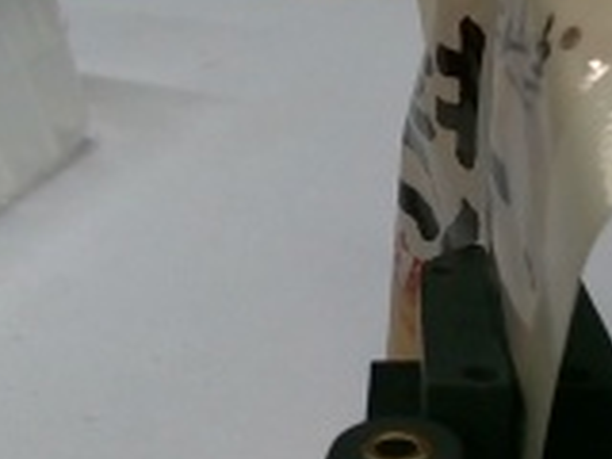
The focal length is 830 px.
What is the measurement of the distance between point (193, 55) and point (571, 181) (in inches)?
15.91

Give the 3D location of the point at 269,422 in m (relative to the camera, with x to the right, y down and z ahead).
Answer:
(-0.009, 0.053, 0.229)

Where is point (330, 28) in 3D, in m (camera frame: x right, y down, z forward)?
(0.015, -0.106, 0.450)

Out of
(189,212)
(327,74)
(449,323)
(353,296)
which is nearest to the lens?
(449,323)

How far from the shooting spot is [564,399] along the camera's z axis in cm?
7.5

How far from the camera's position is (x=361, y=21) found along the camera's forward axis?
0.45m

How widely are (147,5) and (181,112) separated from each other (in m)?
0.16

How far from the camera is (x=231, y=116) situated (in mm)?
387

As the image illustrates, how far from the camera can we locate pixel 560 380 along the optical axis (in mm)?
76

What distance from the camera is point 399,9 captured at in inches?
17.92

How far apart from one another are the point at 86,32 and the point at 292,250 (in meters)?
0.28

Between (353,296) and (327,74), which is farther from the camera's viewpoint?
(327,74)

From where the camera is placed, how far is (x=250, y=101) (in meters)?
0.40

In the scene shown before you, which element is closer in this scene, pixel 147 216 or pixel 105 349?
pixel 105 349

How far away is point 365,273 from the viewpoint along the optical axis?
0.898 ft

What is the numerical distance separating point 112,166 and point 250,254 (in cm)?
10.3

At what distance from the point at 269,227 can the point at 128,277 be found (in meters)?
0.05

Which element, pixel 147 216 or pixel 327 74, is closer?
pixel 147 216

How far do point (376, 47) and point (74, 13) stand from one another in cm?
22.4

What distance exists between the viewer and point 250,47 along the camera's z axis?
447 millimetres

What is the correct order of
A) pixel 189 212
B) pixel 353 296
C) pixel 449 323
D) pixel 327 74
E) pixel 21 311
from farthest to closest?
pixel 327 74 > pixel 189 212 > pixel 21 311 > pixel 353 296 > pixel 449 323

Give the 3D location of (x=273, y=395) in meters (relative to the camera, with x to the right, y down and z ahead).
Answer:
(-0.009, 0.047, 0.237)

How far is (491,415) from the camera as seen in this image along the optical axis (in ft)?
0.25
